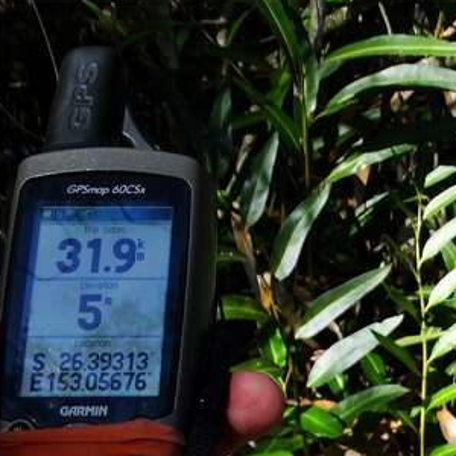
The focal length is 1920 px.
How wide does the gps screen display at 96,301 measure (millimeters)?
42 millimeters
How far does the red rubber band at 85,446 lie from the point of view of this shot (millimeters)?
552 millimeters
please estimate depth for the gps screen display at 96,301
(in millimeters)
576 millimeters
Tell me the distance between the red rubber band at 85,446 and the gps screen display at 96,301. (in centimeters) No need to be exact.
5 centimeters
